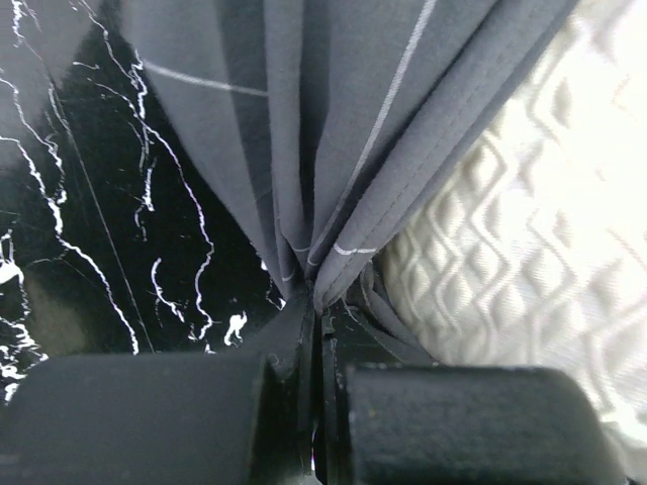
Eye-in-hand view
Can you see whether point (251, 291) or point (94, 341) is farther from the camera?
[A] point (251, 291) [B] point (94, 341)
-> A
Tell me the distance from the viewpoint to point (141, 324).
[A] 22.1cm [B] 42.0cm [C] 79.8cm
-> A
How far into the scene is point (32, 258), counting from the camera?
[A] 34.3cm [B] 19.5cm
-> B
How far apart are point (37, 84) and point (94, 341) in real space, point to point?
[A] 6.7cm [B] 14.5cm [C] 3.1cm
-> B
For this image, determine the depth of point (155, 158).
[A] 50.6cm [B] 24.9cm
-> B
